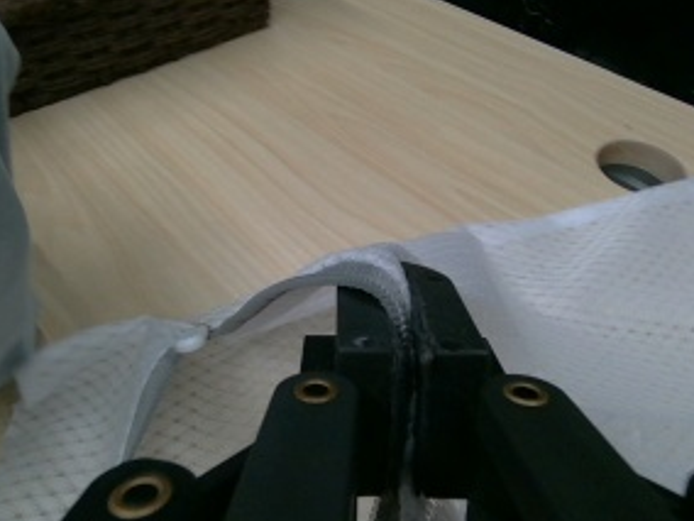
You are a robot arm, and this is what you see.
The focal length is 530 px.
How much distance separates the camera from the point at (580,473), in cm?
About 5.5 cm from the camera.
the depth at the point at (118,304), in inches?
About 9.4 in from the camera.
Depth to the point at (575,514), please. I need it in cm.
4.9 cm, roughly.
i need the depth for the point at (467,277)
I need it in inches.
The camera is 9.6 in from the point at (467,277).
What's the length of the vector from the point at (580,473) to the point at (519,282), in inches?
It comes to 7.8 in.
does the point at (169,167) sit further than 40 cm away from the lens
no
